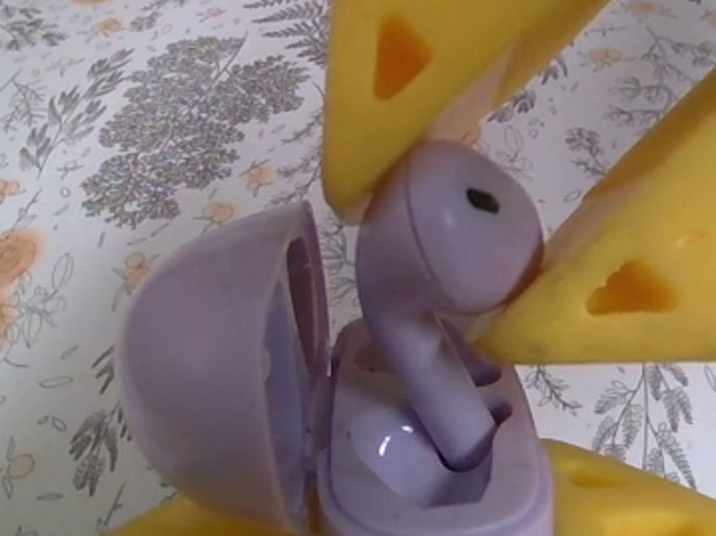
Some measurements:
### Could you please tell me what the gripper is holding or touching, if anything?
The gripper's yellow fingers are touching a light purple earbud.

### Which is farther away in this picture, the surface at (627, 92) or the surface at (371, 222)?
surface at (627, 92)

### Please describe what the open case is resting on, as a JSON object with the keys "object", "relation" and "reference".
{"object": "open case", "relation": "on", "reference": "floral-patterned surface"}

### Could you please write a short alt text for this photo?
Yellow gripper with purple earbud and open case

